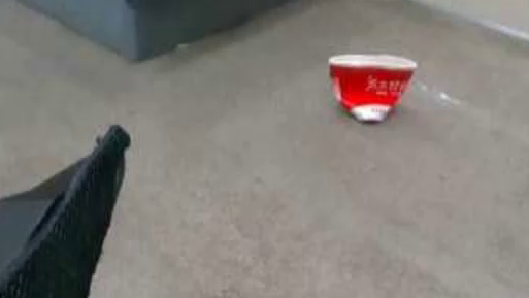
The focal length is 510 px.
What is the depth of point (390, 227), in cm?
69.1
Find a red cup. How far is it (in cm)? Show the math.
Location: (369, 81)
Endpoints: (333, 88), (405, 88)
Size in the image = 405 − 333 = 72 px
Actual size ≈ 13.1 cm
Depth = focal length × actual size ÷ size in the image = 510 × 13.1 ÷ 72 = 92.8 cm
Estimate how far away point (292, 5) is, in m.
1.35
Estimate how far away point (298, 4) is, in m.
1.35
